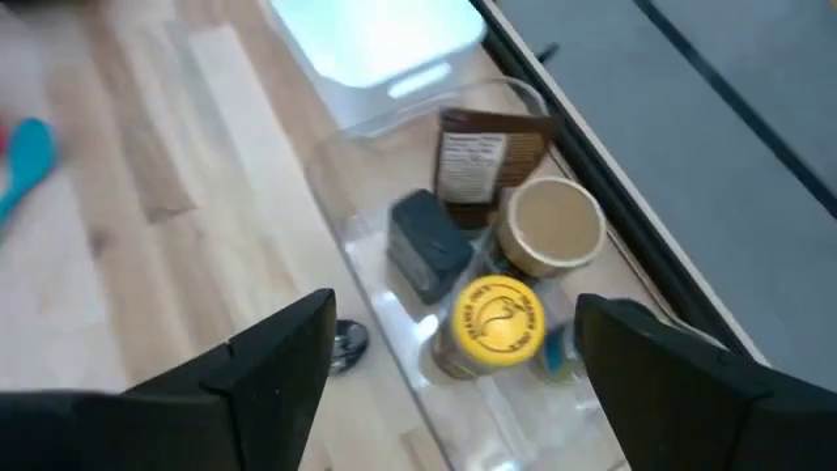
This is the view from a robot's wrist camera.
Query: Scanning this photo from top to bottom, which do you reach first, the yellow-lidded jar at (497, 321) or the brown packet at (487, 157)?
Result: the brown packet
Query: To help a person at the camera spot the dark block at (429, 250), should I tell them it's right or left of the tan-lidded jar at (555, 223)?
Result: left
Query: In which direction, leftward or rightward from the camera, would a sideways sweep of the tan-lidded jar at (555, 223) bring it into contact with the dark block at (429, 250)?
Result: leftward
